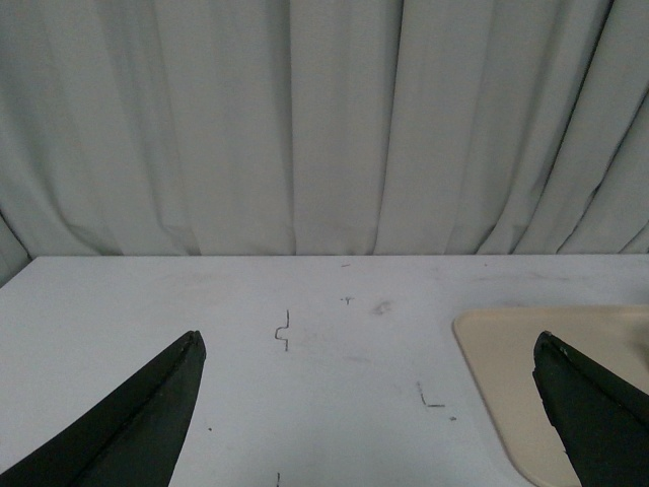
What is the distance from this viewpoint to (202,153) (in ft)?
1.628

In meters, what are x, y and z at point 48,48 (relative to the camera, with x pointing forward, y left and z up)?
(0.430, 0.296, 0.216)

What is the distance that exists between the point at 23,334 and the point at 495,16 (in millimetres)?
643

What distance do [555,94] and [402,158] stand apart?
0.192 m

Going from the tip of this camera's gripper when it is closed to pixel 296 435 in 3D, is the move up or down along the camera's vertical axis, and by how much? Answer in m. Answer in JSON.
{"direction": "down", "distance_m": 0.144}

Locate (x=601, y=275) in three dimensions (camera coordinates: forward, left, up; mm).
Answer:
(585, -405, -38)

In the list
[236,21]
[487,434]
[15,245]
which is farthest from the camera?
[15,245]

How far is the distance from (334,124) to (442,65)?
13.6 cm

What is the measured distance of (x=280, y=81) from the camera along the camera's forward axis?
0.460m

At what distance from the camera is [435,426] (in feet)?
1.201

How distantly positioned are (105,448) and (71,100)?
0.502 meters

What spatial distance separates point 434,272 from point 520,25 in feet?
1.054

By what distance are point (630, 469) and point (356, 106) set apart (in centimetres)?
44.6

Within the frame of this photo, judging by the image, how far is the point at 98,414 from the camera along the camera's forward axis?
0.070m

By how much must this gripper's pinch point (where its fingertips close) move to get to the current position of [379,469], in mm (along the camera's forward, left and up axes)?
(229, -37, -159)

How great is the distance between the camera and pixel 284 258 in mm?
620

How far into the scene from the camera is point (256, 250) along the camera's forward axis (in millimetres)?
609

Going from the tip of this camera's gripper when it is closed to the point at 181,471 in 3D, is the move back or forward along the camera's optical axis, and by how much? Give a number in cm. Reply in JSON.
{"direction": "forward", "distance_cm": 22.6}

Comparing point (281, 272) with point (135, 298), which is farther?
point (281, 272)

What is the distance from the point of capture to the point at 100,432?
0.066 meters

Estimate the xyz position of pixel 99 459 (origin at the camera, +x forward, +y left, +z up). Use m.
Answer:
(0.062, 0.035, -0.032)

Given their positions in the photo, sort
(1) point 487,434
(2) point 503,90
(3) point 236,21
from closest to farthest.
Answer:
1. (1) point 487,434
2. (3) point 236,21
3. (2) point 503,90

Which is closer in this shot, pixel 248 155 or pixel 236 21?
pixel 236 21

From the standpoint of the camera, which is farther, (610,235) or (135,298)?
(610,235)

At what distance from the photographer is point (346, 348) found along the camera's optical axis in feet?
1.488

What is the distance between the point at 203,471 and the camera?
1.076 feet

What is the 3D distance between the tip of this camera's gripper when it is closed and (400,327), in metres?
0.398
